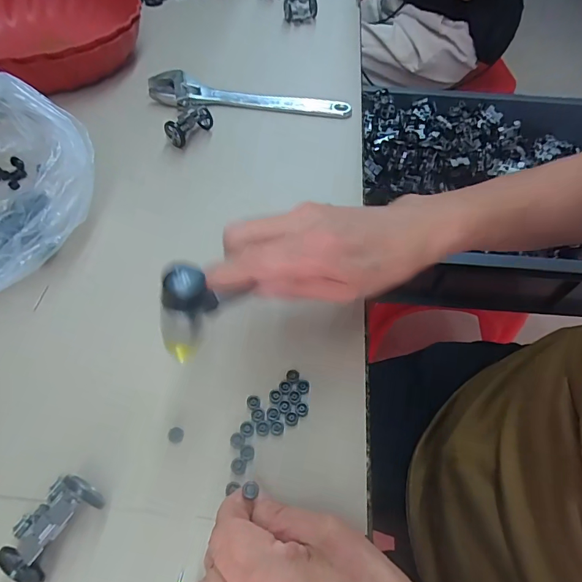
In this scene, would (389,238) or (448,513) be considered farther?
(448,513)

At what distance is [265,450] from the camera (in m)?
0.26

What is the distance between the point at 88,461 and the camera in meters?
0.25

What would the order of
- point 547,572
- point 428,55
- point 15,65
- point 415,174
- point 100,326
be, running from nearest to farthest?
point 547,572
point 100,326
point 15,65
point 415,174
point 428,55

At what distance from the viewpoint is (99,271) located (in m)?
0.34

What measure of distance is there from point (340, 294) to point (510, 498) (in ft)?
0.54

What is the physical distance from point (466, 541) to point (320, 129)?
0.43 meters

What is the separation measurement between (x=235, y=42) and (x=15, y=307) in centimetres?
54.1

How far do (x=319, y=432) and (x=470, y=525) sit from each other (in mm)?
117

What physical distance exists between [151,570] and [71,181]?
284 millimetres

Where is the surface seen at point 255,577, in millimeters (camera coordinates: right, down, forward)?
(-15, 120, 167)

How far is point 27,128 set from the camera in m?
0.35

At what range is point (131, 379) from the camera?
28.9cm

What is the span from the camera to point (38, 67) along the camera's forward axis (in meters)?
0.43

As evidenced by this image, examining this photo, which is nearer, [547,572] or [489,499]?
[547,572]

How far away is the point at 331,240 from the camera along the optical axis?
224mm

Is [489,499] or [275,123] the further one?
[275,123]

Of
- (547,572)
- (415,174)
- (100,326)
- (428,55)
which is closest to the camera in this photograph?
(547,572)

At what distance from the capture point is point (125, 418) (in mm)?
274

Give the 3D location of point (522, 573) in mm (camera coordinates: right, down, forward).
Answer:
(133, 162, 227)

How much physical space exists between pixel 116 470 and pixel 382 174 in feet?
1.70

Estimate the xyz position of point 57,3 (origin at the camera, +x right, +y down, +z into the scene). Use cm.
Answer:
(-32.7, -40.3, 55.4)

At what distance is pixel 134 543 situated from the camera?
0.23 meters
